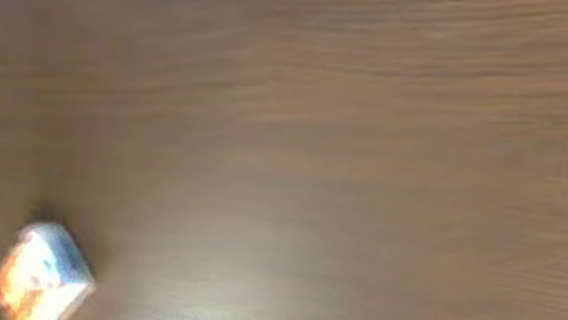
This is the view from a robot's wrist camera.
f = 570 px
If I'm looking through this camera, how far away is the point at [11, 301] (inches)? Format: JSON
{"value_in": 15.5}

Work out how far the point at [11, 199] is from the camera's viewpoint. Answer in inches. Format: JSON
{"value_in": 16.5}

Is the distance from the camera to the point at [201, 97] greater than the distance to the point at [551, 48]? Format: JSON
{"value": true}

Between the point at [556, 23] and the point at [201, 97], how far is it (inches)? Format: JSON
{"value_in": 6.7}

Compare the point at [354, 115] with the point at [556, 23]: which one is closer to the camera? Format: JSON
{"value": "point at [556, 23]"}

